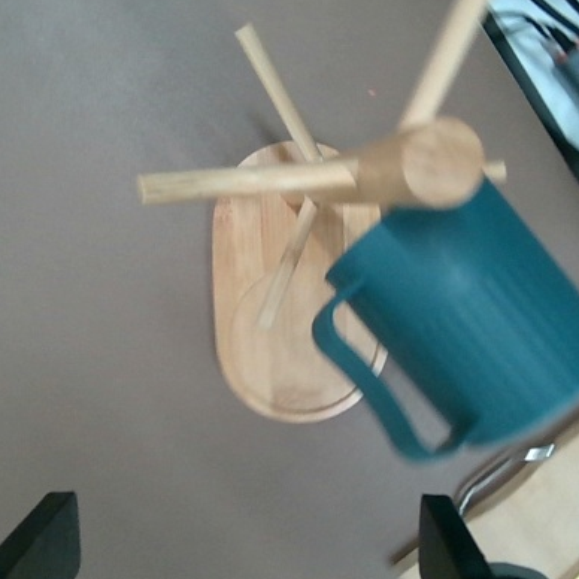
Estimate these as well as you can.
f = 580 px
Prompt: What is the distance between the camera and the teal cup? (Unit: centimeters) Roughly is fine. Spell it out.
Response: twenty-one centimetres

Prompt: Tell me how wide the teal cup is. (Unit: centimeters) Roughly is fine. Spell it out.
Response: nine centimetres

